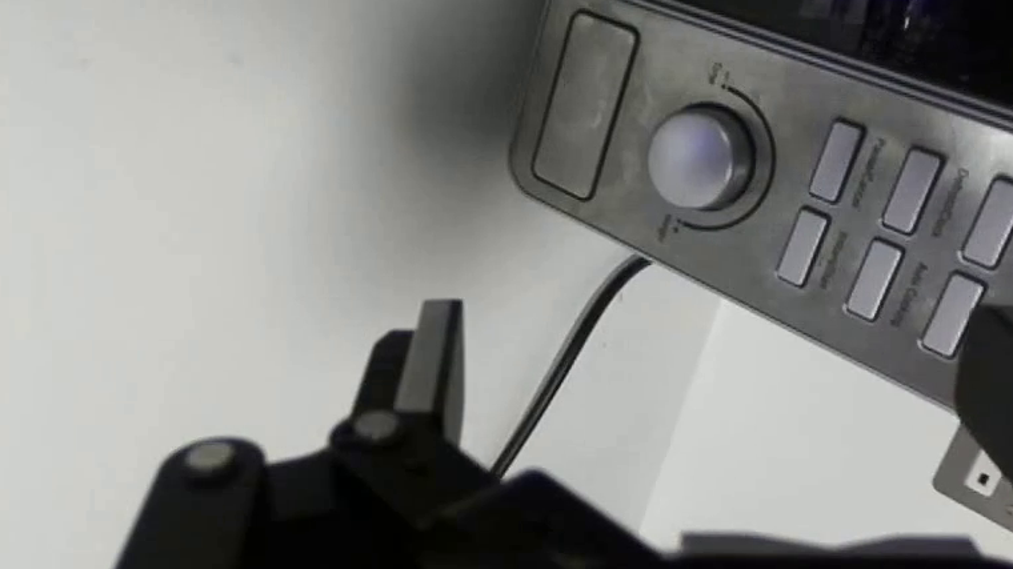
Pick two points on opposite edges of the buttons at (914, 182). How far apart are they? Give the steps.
Actual size ≈ 2.2 cm
Edge pixels: (895, 231), (927, 152)
Apparent size = √((927 − 895)² + (231 − 152)²) = 85 px
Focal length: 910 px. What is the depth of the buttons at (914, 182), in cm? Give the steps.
Depth = focal length × actual size / apparent size = 910 × 2.2 / 85 = 23.6 cm
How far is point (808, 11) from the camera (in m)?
0.25
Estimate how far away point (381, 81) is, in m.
0.28
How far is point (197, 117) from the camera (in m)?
0.23
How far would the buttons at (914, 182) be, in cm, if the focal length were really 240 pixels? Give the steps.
Depth = focal length × actual size / apparent size = 240 × 2.2 / 85 = 6.2 cm
